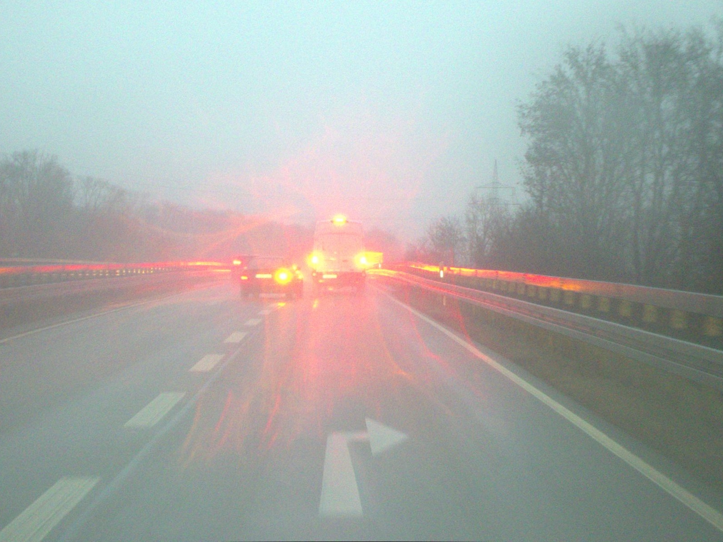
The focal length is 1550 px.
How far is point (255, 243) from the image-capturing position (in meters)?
48.8

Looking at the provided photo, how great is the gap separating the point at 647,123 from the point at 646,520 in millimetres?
33718

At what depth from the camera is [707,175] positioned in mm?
30386

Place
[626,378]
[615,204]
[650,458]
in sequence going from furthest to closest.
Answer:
1. [615,204]
2. [626,378]
3. [650,458]

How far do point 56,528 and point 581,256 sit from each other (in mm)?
35196

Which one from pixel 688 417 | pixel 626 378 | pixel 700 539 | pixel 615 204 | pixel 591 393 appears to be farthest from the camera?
pixel 615 204

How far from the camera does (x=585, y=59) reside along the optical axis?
1750 inches

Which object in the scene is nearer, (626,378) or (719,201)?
(626,378)

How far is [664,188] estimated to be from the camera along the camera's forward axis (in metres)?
35.7

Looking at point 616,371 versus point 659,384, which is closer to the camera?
point 659,384

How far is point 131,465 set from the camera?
10.5m

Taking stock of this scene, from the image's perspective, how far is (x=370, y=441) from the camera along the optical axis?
12121mm

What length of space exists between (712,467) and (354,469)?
2476 mm

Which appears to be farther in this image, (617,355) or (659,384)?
(617,355)

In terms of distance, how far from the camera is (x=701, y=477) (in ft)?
34.0

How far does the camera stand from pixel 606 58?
44.8 meters

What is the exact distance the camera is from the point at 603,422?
13368 millimetres

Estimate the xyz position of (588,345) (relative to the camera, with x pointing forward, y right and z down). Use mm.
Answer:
(23072, 3369, 1106)

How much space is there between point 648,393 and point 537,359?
16.5 feet

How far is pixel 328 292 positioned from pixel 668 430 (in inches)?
1723

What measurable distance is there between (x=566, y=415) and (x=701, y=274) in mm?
19482

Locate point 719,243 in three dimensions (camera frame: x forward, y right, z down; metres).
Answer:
(29.87, 6.88, -0.53)

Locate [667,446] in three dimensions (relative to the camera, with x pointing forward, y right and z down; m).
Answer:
(11.87, 2.34, 1.33)
